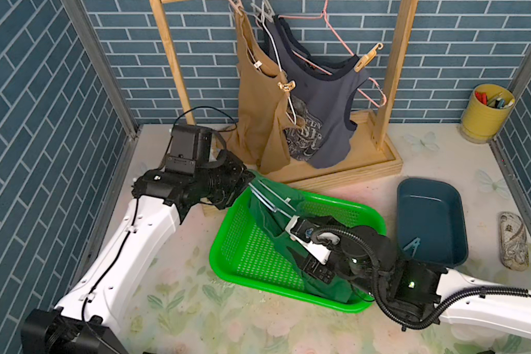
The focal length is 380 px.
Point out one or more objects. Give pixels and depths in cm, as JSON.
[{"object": "pink wire hanger", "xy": [302, 56], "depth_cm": 91.6}, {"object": "yellow clothespin", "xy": [366, 59], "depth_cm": 76.4}, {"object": "dark teal plastic tray", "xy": [431, 217], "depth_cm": 100.7}, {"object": "yellow pen cup", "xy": [488, 109], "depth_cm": 110.0}, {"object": "wooden clothes rack", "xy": [383, 157], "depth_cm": 115.6}, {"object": "tan tank top", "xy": [260, 129], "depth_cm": 99.0}]
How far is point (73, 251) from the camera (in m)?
0.955
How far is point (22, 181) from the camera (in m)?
0.780
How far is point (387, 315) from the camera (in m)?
0.551
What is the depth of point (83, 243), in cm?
101.1
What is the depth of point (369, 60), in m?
0.776
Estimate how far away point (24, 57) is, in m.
0.787
